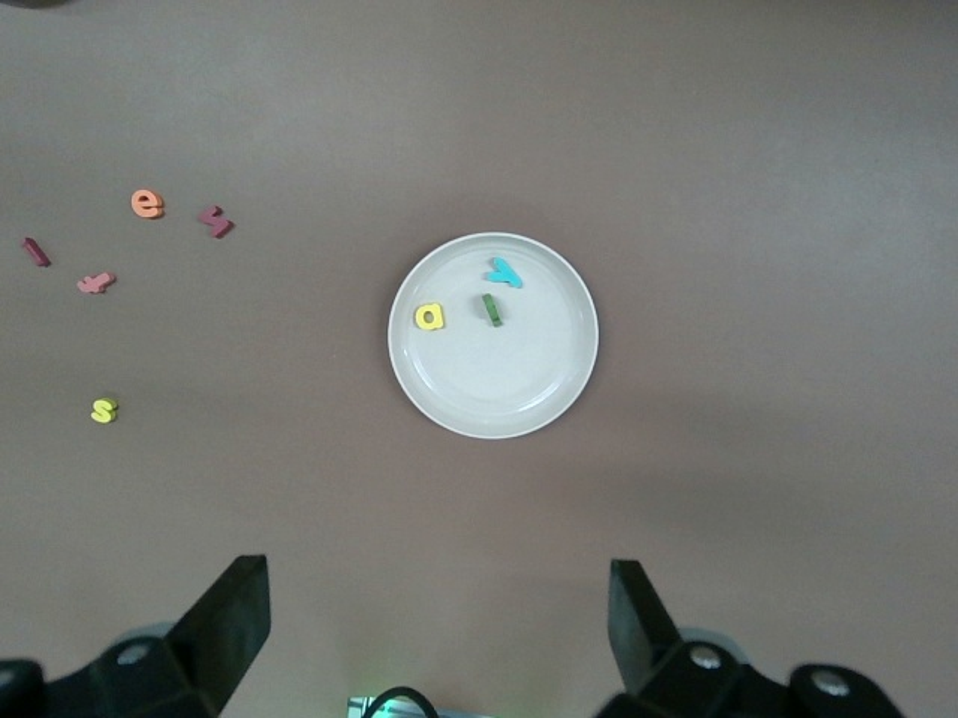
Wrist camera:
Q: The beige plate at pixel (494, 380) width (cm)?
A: 19.9cm
